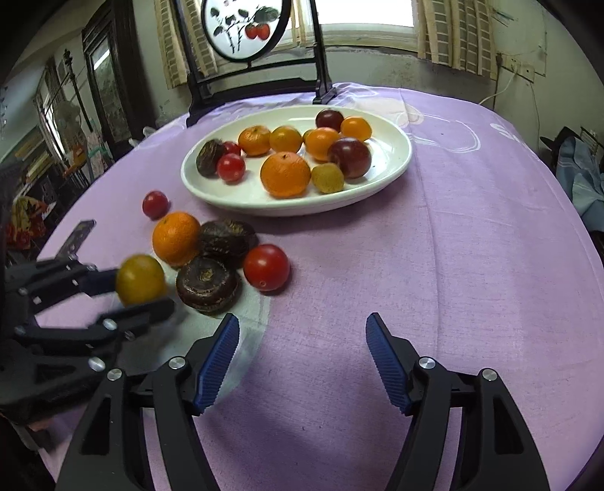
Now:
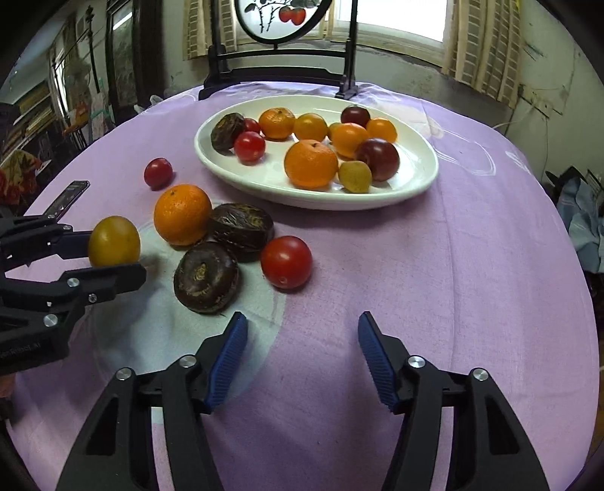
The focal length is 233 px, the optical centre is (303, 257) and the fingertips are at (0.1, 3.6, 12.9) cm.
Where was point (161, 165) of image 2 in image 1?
[156, 198]
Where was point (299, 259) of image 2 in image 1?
[275, 264]
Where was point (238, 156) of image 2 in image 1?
[222, 178]
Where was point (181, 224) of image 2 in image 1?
[175, 247]
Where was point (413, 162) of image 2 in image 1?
[387, 153]
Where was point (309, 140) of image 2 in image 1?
[281, 153]
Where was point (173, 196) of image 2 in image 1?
[166, 224]
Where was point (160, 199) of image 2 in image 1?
[155, 228]
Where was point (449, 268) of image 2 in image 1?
[431, 251]
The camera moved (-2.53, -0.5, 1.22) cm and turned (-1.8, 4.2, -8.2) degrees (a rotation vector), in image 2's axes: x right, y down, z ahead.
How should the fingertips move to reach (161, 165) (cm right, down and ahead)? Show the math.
Match in image 1: (156, 198)
Lens distortion: large, but it has little effect on this depth
Without the rotation = (156, 198) rotated by (1.8, -4.2, 8.2) degrees = (141, 164)
Shift in x = 141 - 161 = -20 px
Pixels from centre = 141 - 303 = -162 px
Depth = (focal length · move right - pixels from centre · move ahead) / shift = (233 · (-2.53) - (-162) · 1.22) / (-20) = (-589.49 - (-197.64)) / (-20) = -391.85 / (-20) = 19.6 cm
Right of the camera ≈ -14.7 cm
Down from the camera ≈ -9.5 cm
Offset = (right, down, depth) - fingertips = (-14.7, -9.5, 19.6) - (0.1, 3.6, 12.9) = (-14.8, -13.1, 6.7) cm
Between the fingers? no
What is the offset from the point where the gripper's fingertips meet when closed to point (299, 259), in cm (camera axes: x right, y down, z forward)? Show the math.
Match in image 1: (275, 264)
Lens distortion: small
Without the rotation = (275, 264) rotated by (1.8, -4.2, 8.2) degrees = (257, 251)
Shift in x = 257 - 299 = -42 px
Pixels from centre = 257 - 303 = -46 px
Depth = (focal length · move right - pixels from centre · move ahead) / shift = (233 · (-2.53) - (-46) · 1.22) / (-42) = (-589.49 - (-56.12)) / (-42) = -533.37 / (-42) = 12.7 cm
Right of the camera = (x - centre x) · depth / focal length = (299 - 303) · 12.7 / 233 = -0.2 cm
Down from the camera = (y - centre y) · depth / focal length = (259 - 257) · 12.7 / 233 = 0.1 cm
Offset = (right, down, depth) - fingertips = (-0.2, 0.1, 12.7) - (0.1, 3.6, 12.9) = (-0.3, -3.5, -0.2) cm
Between the fingers? no
